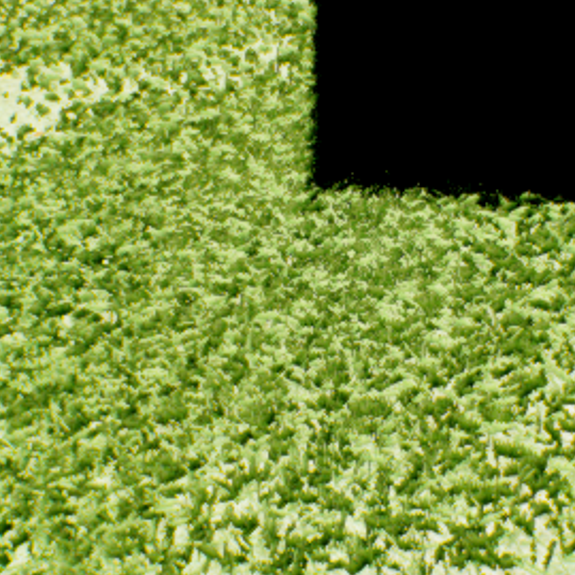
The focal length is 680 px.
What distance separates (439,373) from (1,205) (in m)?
3.13

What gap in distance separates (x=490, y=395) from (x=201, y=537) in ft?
4.31

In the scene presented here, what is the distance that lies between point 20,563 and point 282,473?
41.8 inches

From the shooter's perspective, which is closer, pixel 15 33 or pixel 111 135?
pixel 111 135

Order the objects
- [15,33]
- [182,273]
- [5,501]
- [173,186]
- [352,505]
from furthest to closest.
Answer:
[15,33]
[173,186]
[182,273]
[5,501]
[352,505]

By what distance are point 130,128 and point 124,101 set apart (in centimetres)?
47

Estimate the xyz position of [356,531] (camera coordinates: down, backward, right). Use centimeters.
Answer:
(91, -261, 28)

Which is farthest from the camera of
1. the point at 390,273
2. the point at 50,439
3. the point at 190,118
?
the point at 190,118

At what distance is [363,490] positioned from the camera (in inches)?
108

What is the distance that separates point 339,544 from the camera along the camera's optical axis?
8.59 feet

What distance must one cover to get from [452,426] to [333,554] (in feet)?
2.29

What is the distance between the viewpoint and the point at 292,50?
18.2 ft

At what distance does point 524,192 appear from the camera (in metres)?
3.79

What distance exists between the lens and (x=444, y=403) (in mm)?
2901

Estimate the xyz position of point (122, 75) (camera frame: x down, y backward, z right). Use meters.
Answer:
(-1.77, -5.72, -1.33)

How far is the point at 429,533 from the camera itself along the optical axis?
2588 mm

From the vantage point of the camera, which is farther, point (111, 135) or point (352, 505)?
point (111, 135)

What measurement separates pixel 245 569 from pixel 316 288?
56.0 inches

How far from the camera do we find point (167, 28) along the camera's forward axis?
20.3ft

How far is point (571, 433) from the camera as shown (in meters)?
2.67

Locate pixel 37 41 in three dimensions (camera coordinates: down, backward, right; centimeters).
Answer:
(-228, -645, -226)

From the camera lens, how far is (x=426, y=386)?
297 centimetres
